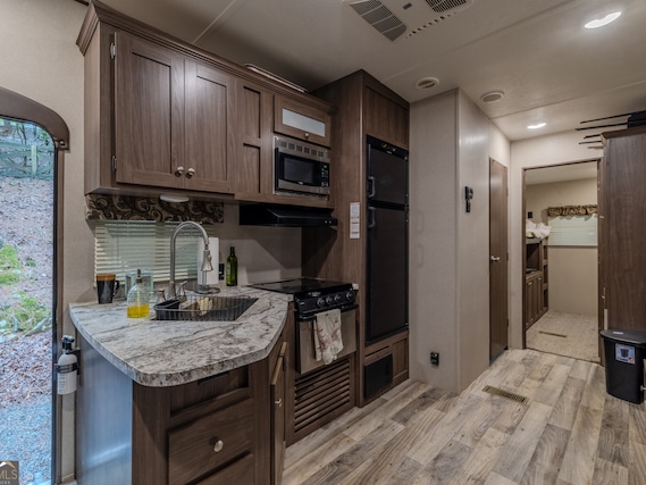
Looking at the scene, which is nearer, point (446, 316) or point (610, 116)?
point (446, 316)

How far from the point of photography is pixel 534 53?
2.27 meters

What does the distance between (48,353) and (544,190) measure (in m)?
7.35

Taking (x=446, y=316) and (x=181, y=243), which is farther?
(x=446, y=316)

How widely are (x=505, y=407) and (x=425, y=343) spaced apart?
2.41 ft

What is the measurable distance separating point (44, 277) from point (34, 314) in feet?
0.65

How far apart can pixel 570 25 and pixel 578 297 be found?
17.3 ft

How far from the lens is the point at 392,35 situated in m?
2.05

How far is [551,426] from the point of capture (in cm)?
232

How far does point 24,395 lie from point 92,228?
0.94 metres

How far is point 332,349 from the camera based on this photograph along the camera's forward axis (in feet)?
7.13

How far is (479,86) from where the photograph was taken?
2743 millimetres

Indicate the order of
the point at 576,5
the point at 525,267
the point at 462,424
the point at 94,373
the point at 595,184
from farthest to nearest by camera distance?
the point at 595,184 → the point at 525,267 → the point at 462,424 → the point at 576,5 → the point at 94,373

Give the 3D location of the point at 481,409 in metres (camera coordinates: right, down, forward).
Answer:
(1.23, 1.30, 2.54)

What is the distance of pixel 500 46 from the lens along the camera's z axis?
217cm

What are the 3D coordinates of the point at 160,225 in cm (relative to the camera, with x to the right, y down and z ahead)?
(-107, -11, 205)

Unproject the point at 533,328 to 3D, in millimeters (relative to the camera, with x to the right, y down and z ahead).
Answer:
(3123, 1289, 4913)

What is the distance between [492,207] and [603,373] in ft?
6.34

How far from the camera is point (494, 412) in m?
2.49

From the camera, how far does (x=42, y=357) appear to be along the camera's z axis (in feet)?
5.51

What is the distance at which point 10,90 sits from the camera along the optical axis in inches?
60.0

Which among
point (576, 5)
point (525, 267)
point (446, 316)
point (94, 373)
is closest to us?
point (94, 373)

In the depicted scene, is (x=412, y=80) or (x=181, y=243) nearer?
(x=181, y=243)
